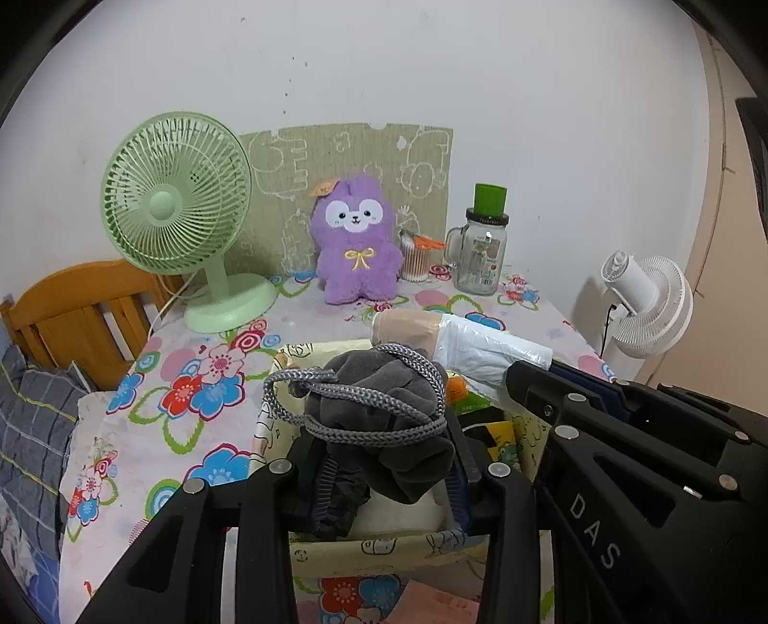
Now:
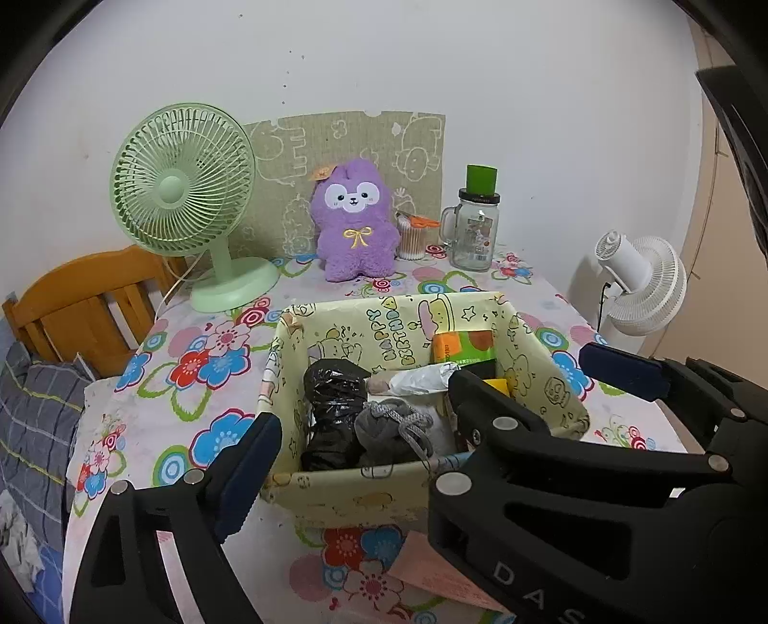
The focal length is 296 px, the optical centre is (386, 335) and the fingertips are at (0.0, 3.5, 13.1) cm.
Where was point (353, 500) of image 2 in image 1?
[352, 569]
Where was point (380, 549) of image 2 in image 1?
[379, 597]
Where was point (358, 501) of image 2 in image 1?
[358, 569]
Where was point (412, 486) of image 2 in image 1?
[415, 557]
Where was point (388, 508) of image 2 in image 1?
[388, 569]
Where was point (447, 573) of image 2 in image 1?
[445, 621]
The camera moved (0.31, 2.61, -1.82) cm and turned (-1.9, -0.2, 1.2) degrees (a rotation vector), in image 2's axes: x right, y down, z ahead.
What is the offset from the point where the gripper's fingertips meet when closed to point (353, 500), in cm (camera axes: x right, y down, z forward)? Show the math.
In image 1: (352, 569)
Lens distortion: too large to triangulate
Depth ~ 13.4 cm
Right of the camera ~ -1.7 cm
Down from the camera ~ 8.5 cm
Offset = (right, down, depth) - fingertips = (-1.7, 8.5, 13.4) - (0.0, 3.5, 13.1) = (-1.7, 5.0, 0.3) cm
Is that point where the fingertips would close? no
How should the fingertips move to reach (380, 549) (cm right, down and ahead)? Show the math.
In image 1: (379, 597)
Lens distortion: too large to triangulate
Depth ~ 17.2 cm
Right of the camera ~ -0.4 cm
Down from the camera ~ 15.5 cm
Offset = (right, down, depth) - fingertips = (-0.4, 15.5, 17.2) - (0.0, 3.5, 13.1) = (-0.4, 12.0, 4.1) cm
Is that point where the fingertips would close? no
